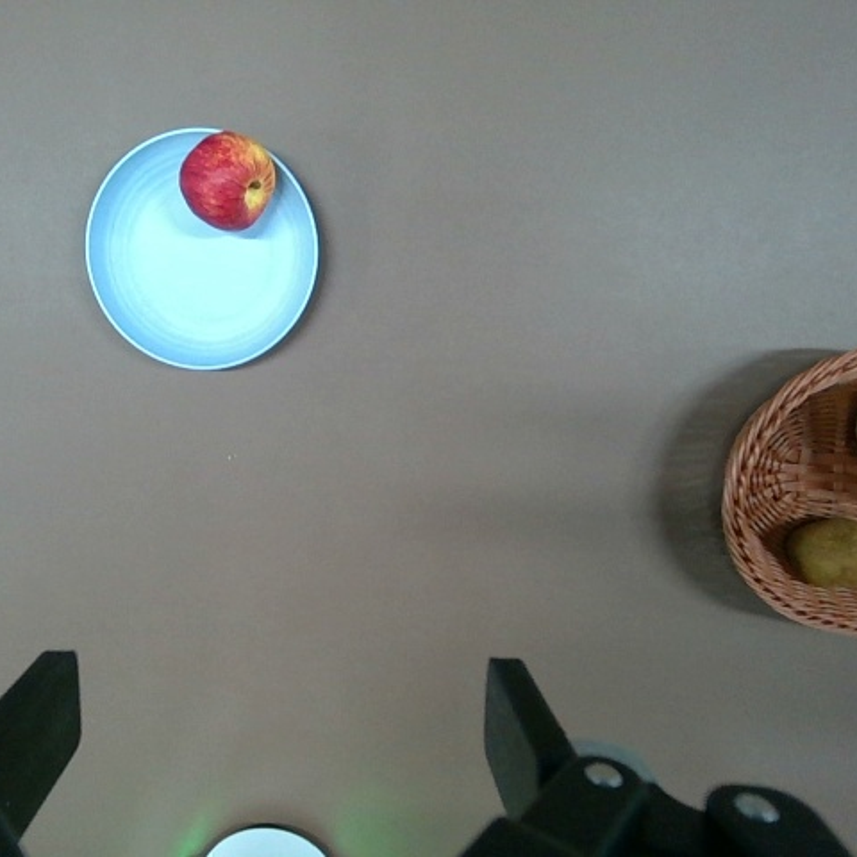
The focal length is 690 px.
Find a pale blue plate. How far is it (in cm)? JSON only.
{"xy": [200, 295], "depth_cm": 60.8}
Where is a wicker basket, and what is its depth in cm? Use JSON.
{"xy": [795, 468], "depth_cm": 60.2}
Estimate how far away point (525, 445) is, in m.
0.626
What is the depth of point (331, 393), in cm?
62.5
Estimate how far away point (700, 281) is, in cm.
59.4
